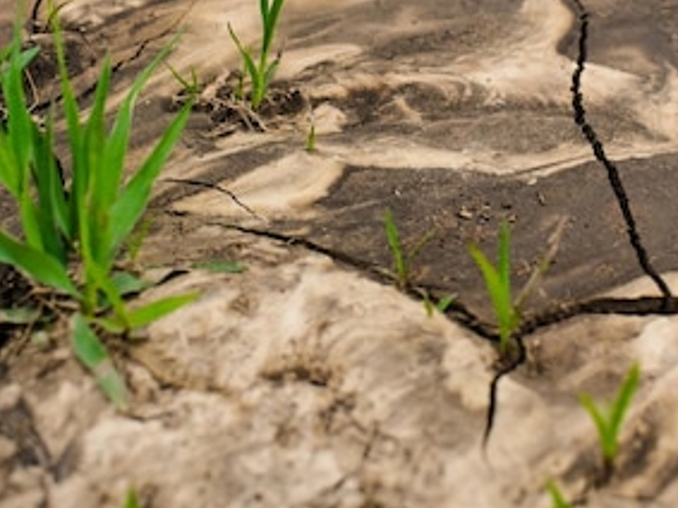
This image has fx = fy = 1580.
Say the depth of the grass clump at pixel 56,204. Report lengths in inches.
22.6 in
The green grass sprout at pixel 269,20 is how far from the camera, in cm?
66.2 cm
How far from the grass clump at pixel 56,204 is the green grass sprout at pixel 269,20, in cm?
13.6 cm
